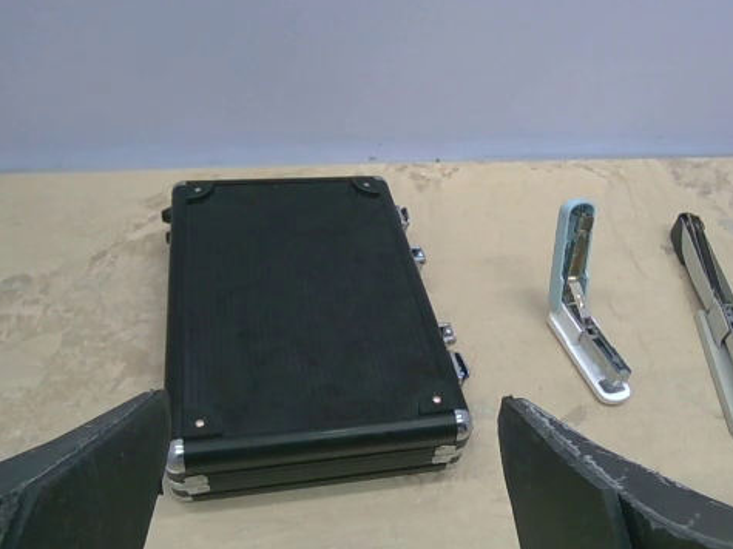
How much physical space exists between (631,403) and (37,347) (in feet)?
1.621

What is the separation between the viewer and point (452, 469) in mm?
439

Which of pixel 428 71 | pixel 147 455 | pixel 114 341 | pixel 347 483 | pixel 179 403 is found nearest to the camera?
pixel 147 455

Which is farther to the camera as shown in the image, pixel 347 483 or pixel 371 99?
pixel 371 99

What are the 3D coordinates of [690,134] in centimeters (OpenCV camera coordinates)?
(44.2, -19.0, 82.5)

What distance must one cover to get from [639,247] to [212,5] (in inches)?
20.16

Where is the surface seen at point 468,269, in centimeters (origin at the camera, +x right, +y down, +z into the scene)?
(10.2, -0.5, 60.4)

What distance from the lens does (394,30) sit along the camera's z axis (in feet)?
2.152

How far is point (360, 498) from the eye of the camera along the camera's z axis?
1.361 ft

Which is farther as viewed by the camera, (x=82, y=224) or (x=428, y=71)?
(x=428, y=71)

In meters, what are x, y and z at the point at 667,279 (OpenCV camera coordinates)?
(0.314, 0.006, 0.623)

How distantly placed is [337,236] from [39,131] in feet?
1.242

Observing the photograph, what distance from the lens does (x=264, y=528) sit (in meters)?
0.393

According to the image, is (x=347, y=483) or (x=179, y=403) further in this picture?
(x=347, y=483)

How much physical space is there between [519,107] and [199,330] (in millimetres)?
503

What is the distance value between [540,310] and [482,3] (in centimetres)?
33.6

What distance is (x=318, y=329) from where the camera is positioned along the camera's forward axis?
0.446 meters

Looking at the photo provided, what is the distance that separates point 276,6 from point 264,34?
31 millimetres

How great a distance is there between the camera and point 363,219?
1.794 ft

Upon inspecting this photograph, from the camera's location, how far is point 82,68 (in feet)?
2.053

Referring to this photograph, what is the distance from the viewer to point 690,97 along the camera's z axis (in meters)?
0.782

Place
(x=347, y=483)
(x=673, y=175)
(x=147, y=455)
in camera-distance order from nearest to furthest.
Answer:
(x=147, y=455) → (x=347, y=483) → (x=673, y=175)

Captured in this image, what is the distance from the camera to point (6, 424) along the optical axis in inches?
16.95
